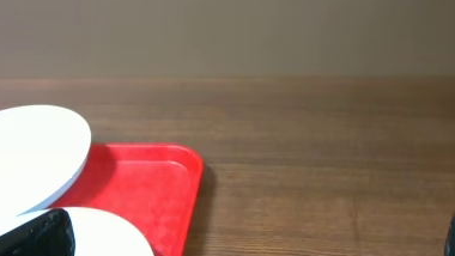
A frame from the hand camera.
**Question:** Compared with the jaws, is the red tray at x=137, y=182 on the left or the right?
**Answer:** left

**Question:** Please estimate how far the red tray at x=137, y=182 lies ahead of the gripper tips along its pointing axis.
**Answer:** 0.243 m

